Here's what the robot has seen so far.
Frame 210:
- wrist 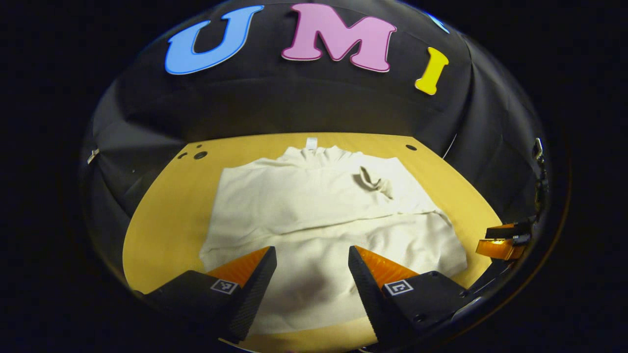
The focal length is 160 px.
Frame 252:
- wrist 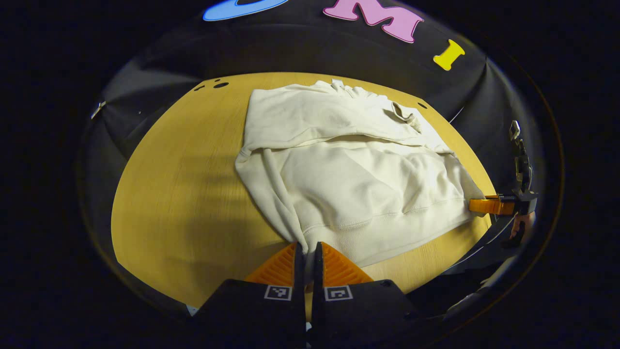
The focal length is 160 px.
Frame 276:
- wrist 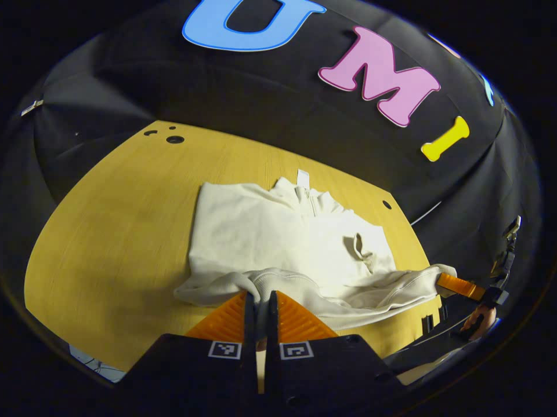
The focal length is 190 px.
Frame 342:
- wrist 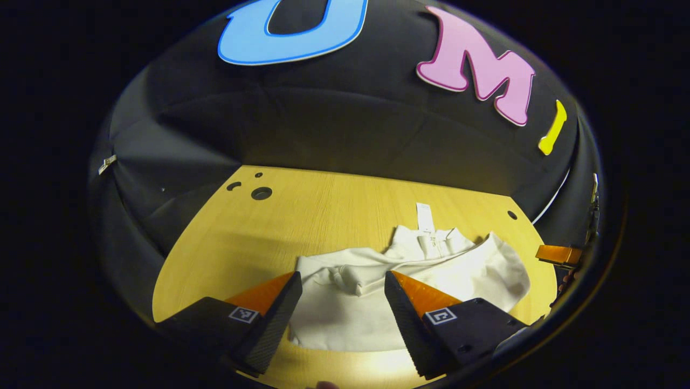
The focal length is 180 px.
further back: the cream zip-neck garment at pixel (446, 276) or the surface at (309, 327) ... the cream zip-neck garment at pixel (446, 276)
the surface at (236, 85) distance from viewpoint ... 233 millimeters
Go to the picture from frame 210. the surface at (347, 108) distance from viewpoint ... 536 millimeters
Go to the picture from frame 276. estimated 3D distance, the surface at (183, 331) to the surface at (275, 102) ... 632 millimeters
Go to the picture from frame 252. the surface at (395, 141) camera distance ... 252 millimeters
